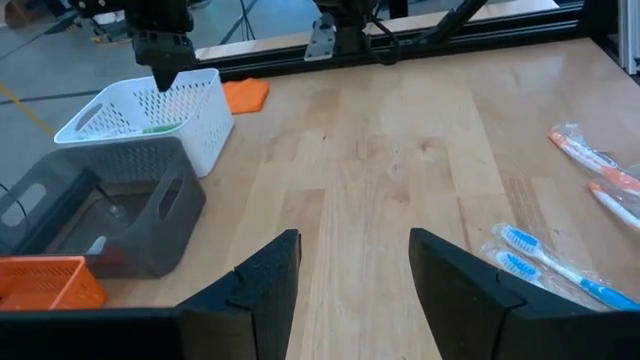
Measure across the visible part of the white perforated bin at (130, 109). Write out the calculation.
Actual size ~ 20.4 cm
Edge pixels: (95, 98), (231, 128)
Size in pixels = sqrt((231 - 95)**2 + (128 - 98)**2) = 139 px
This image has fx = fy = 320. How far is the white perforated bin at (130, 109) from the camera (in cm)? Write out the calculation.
Depth = focal length * actual size / size in pixels = 320 * 20.4 / 139 = 47.0 cm
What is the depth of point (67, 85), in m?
3.125
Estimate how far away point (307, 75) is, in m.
0.570
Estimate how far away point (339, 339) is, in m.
0.257
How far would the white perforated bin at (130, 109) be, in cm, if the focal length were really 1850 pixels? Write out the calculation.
Depth = focal length * actual size / size in pixels = 1850 * 20.4 / 139 = 271.5 cm
